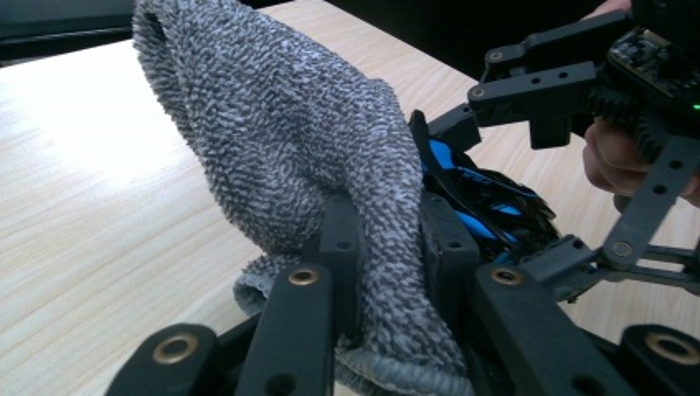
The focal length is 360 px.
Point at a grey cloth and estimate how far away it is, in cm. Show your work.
Pixel: (288, 149)
Endpoints: (235, 225), (416, 152)
Size in pixels = √((416 - 235)² + (225 - 152)²) = 195 px
True size ≈ 5.9 cm
Distance from the camera = focal length × true size / size in pixels = 360 × 5.9 / 195 = 10.9 cm
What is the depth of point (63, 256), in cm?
20.7
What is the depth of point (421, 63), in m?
0.458
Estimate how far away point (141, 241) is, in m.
0.223
